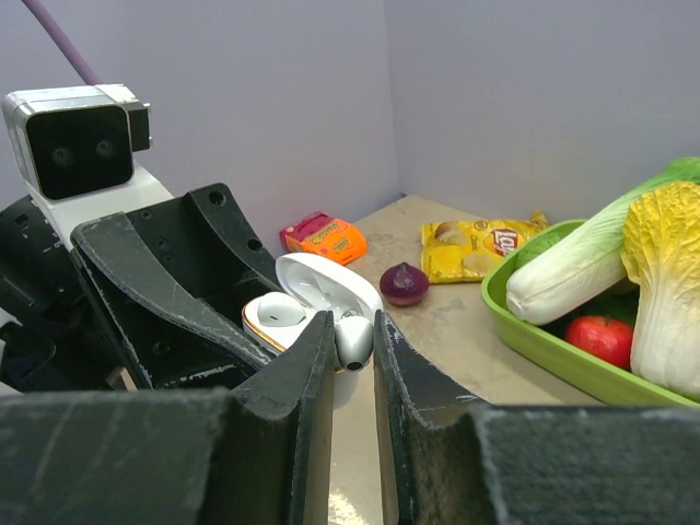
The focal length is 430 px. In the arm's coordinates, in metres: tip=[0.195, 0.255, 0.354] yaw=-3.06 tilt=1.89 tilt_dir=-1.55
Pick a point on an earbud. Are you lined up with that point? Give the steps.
Earbud: at (278, 308)
Where the gripper would land if lowered straight down: (354, 320)
Gap right in the picture ≈ -0.029 m
Gap up in the picture ≈ 0.011 m
Picture right, in the arm's axes = (cos(yaw), sin(yaw)) = (cos(-3.06), sin(-3.06)) = (-0.997, -0.082)
Picture up, in the arm's axes = (-sin(yaw), cos(yaw)) = (0.082, -0.997)
Move = gap right · picture right + gap up · picture up = -0.029 · (-0.997, -0.082) + 0.011 · (0.082, -0.997) = (0.030, -0.009) m
Goal = tip + move = (0.195, 0.255) + (0.030, -0.009) = (0.225, 0.246) m
Distance to move = √(0.030² + (-0.009)²) = 0.031 m
Lined up (within 0.02 m)? 0.031 ≥ 0.02, so no
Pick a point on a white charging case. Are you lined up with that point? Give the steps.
White charging case: at (317, 281)
Where the gripper would land if lowered straight down: (354, 320)
Gap right in the picture ≈ -0.014 m
Gap up in the picture ≈ 0.021 m
Picture right, in the arm's axes = (cos(yaw), sin(yaw)) = (cos(-3.06), sin(-3.06)) = (-0.997, -0.082)
Picture up, in the arm's axes = (-sin(yaw), cos(yaw)) = (0.082, -0.997)
Move = gap right · picture right + gap up · picture up = -0.014 · (-0.997, -0.082) + 0.021 · (0.082, -0.997) = (0.016, -0.020) m
Goal = tip + move = (0.195, 0.255) + (0.016, -0.020) = (0.211, 0.235) m
Distance to move = √(0.016² + (-0.020)²) = 0.026 m
Lined up (within 0.02 m)? 0.026 ≥ 0.02, so no
